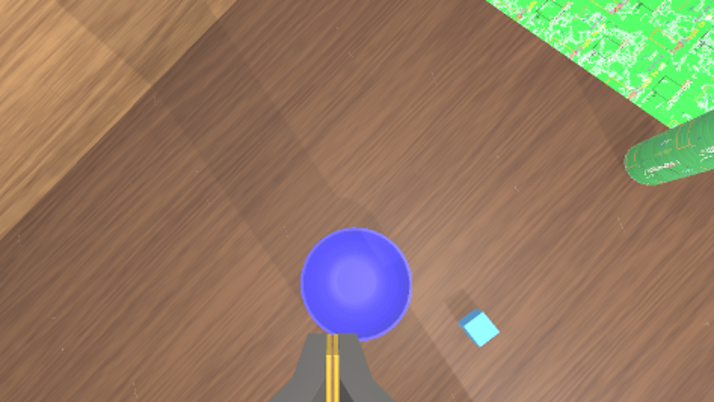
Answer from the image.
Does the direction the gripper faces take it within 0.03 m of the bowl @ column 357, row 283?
Nope
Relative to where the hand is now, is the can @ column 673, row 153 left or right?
Right
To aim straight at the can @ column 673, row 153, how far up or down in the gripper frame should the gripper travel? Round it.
0.10 m up
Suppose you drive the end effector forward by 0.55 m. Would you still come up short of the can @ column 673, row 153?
Nope
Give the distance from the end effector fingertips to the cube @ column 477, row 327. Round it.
0.31 m
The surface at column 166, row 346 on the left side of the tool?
Yep
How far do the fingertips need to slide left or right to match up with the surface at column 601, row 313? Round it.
0.31 m to the right
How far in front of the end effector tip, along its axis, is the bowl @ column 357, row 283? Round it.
0.30 m
